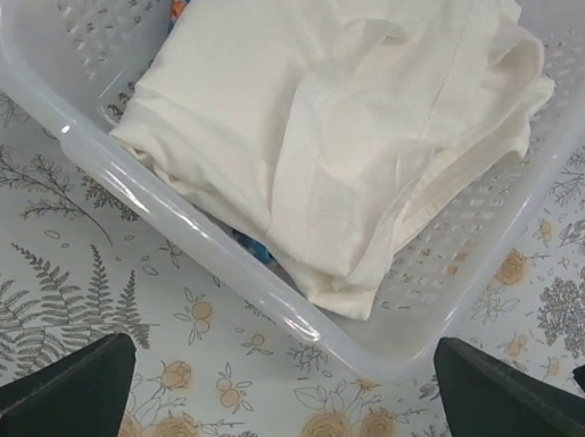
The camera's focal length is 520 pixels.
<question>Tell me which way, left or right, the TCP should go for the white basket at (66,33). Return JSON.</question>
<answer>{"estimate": "left"}</answer>
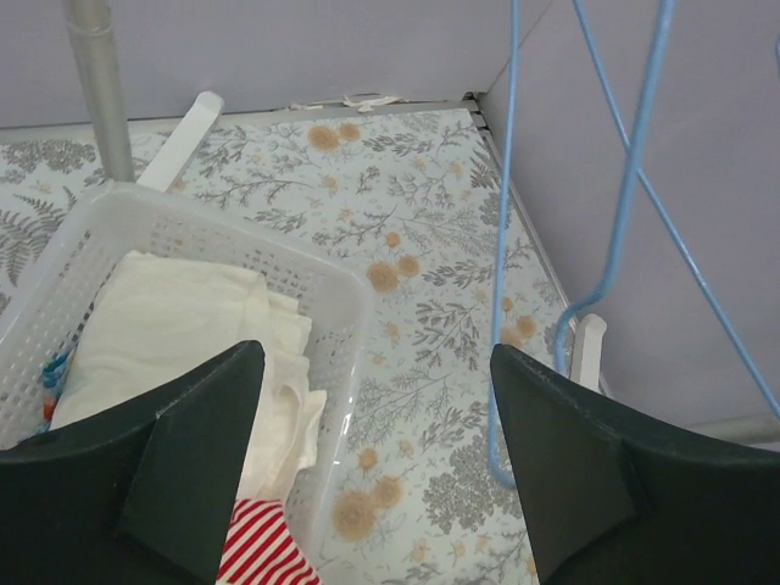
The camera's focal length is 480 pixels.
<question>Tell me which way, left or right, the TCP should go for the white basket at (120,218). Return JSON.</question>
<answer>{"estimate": "left"}</answer>
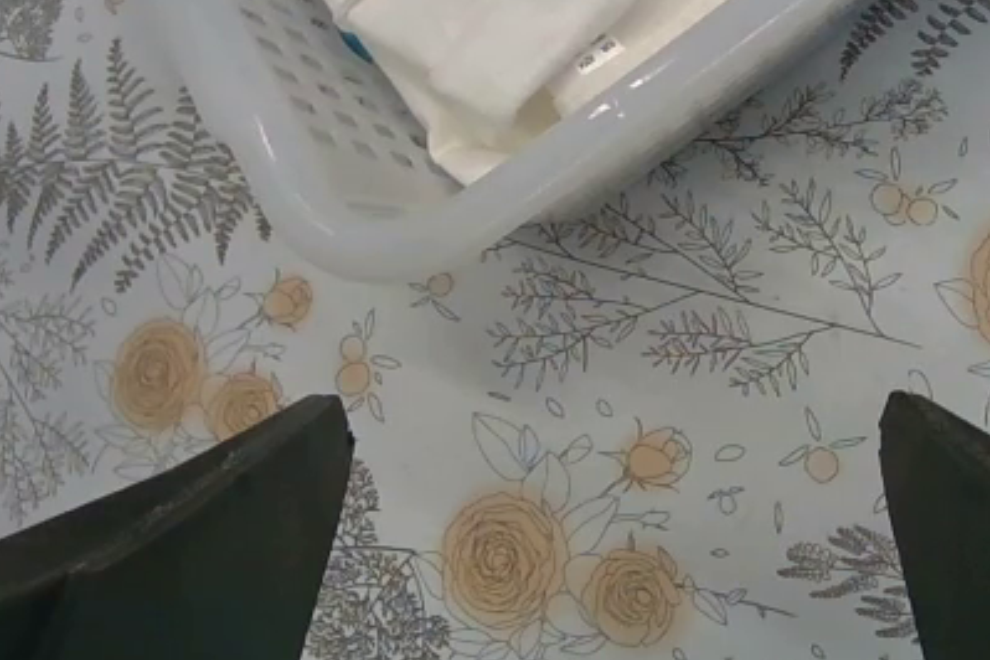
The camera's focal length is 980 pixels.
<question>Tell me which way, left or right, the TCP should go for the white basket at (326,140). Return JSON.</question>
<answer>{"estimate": "left"}</answer>
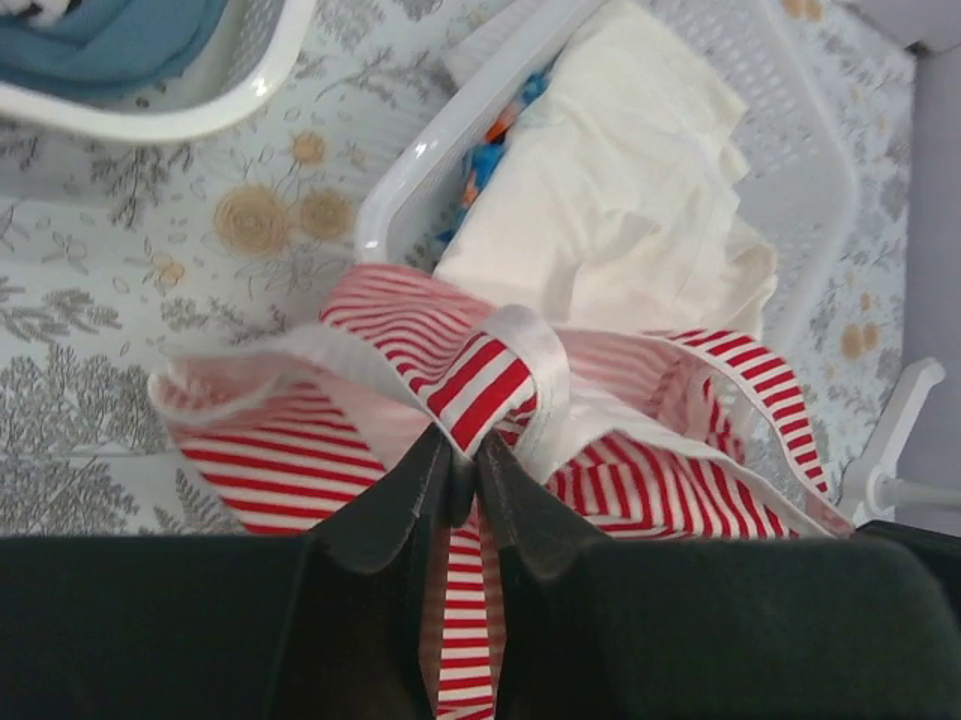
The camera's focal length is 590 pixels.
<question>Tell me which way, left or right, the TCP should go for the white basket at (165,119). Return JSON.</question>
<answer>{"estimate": "left"}</answer>
